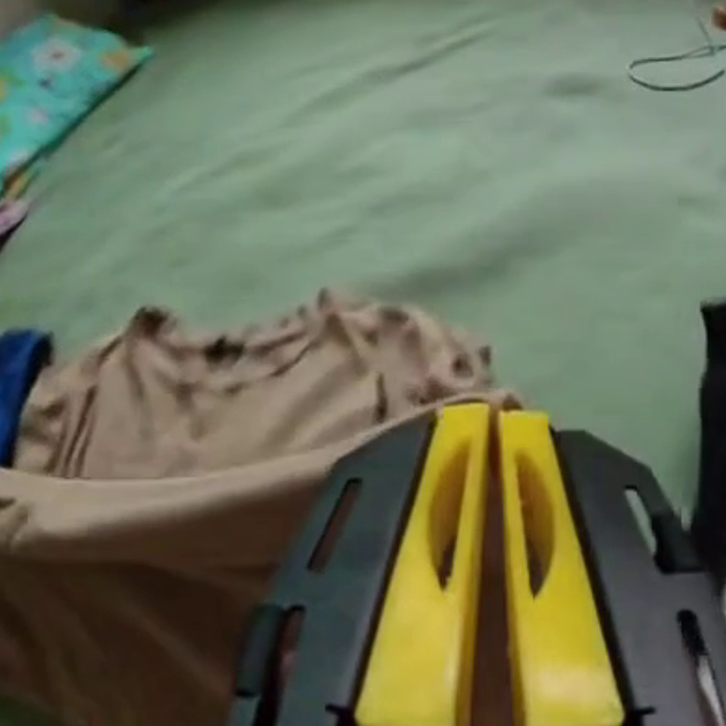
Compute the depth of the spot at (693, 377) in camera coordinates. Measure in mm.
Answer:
349
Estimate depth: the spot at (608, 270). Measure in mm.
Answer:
436
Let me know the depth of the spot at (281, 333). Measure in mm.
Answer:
485
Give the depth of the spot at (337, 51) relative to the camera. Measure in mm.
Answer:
862
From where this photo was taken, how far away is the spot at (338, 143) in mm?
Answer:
661
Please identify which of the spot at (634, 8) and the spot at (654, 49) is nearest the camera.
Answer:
spot at (654, 49)
